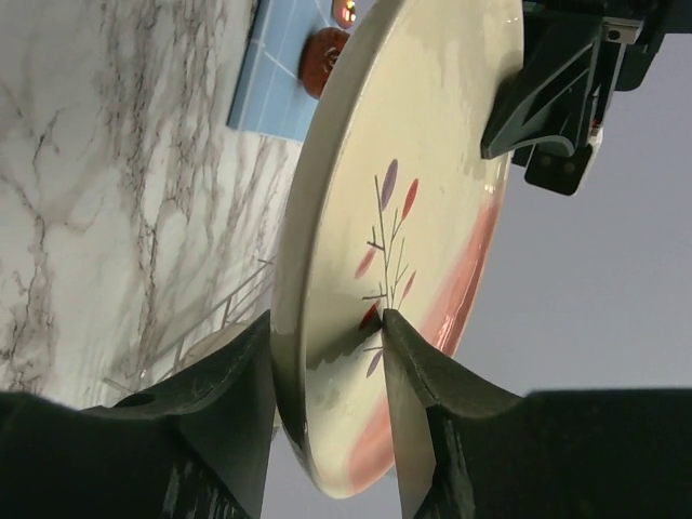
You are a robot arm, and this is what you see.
Comparing the surface at (435, 355) with the surface at (21, 213), the object at greater depth is the surface at (21, 213).
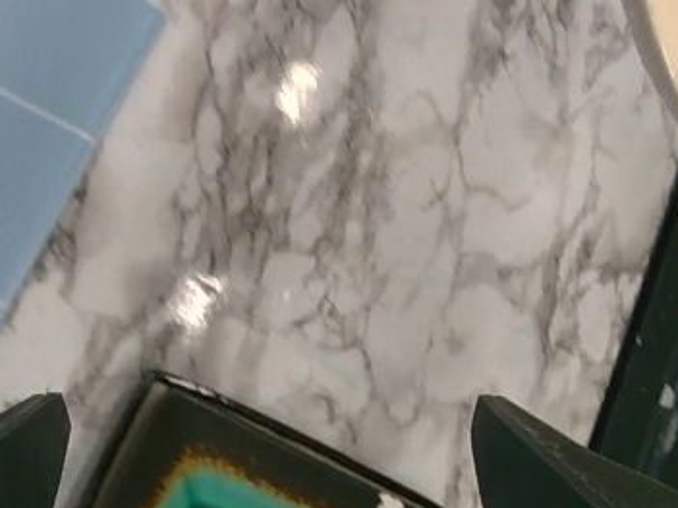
Comparing the surface at (659, 114) with the surface at (252, 265), the object at greater depth is the surface at (659, 114).
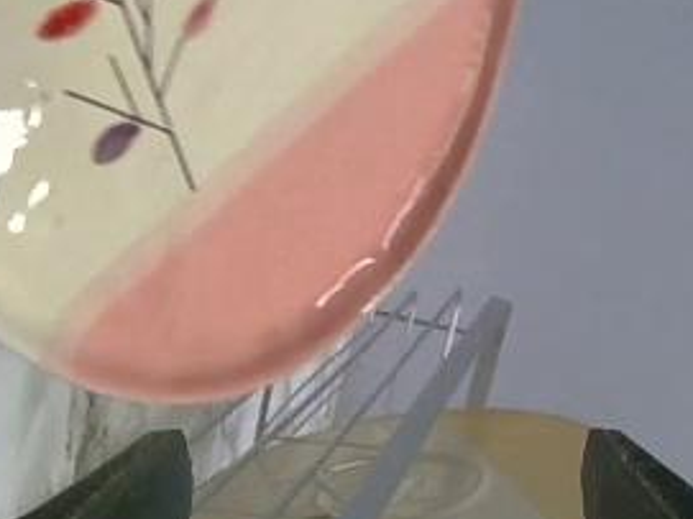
Comparing the surface at (14, 98) with the surface at (678, 290), the object at greater depth is the surface at (678, 290).
